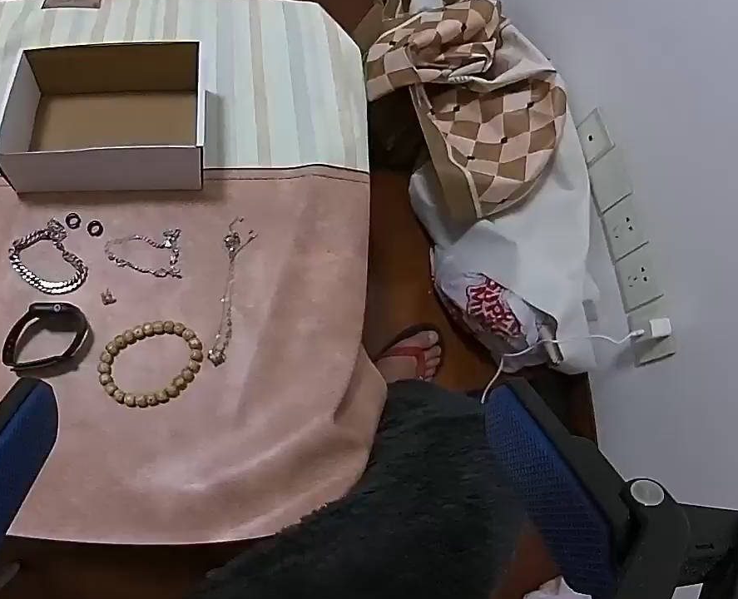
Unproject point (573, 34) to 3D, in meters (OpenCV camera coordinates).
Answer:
(0.416, -0.482, 0.834)

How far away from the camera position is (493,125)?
842mm

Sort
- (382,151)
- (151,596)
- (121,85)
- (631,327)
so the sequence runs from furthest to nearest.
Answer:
1. (382,151)
2. (631,327)
3. (151,596)
4. (121,85)

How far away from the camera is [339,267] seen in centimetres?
44.4

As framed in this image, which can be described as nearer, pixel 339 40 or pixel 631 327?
pixel 339 40

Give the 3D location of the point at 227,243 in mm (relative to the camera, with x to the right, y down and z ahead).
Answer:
(-119, -47, 420)

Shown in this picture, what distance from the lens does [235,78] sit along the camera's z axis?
47.2 cm

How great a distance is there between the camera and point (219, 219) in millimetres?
425

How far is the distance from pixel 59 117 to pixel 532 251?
706 mm

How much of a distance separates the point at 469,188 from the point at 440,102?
0.747ft

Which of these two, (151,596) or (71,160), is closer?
(71,160)

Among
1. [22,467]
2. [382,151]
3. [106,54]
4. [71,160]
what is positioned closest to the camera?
[22,467]

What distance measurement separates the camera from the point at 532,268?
0.798 meters

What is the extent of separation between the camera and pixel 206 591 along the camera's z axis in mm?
311

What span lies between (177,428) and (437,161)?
0.564 m

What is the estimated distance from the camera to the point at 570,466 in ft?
0.284

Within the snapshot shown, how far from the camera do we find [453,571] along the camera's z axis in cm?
30.4

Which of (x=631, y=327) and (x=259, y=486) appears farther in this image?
(x=631, y=327)

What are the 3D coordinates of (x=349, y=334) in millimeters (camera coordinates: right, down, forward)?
(-16, 30, 428)

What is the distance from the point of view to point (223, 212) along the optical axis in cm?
42.8

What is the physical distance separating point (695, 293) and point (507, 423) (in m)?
0.724

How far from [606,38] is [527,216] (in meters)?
0.356

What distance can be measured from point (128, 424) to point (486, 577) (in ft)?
0.934
